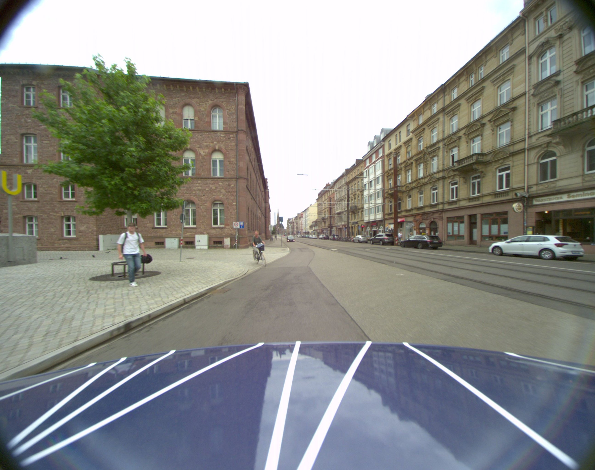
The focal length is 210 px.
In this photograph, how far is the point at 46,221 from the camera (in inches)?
680

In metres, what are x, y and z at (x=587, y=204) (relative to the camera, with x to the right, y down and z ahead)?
(18.56, -2.14, 13.43)

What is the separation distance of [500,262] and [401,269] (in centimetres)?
604

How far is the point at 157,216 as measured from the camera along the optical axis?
7.80 m

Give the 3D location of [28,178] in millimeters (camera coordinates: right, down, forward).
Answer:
(-22094, -4773, 17100)

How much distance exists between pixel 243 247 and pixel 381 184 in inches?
1160

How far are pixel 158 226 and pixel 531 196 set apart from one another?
32627 mm

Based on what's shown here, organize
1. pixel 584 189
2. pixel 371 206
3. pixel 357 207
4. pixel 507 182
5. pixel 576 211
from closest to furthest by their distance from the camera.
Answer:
pixel 584 189 < pixel 576 211 < pixel 507 182 < pixel 371 206 < pixel 357 207

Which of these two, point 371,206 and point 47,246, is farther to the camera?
point 371,206

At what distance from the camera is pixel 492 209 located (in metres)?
19.3

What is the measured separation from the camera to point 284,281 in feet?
24.7

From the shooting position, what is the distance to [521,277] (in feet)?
23.8

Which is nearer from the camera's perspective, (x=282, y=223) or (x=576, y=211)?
(x=576, y=211)

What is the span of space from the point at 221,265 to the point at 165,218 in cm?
1391

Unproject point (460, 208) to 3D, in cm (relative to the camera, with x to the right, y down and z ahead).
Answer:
(1750, -313, 2255)

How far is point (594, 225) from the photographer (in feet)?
43.2

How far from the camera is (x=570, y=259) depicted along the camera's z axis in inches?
471

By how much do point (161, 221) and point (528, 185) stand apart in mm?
32448

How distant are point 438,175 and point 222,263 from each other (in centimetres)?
2686

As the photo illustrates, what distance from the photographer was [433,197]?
87.8ft

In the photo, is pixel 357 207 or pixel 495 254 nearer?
pixel 495 254

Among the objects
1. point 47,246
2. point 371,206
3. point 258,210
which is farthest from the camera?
point 371,206

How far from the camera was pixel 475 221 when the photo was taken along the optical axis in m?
21.6
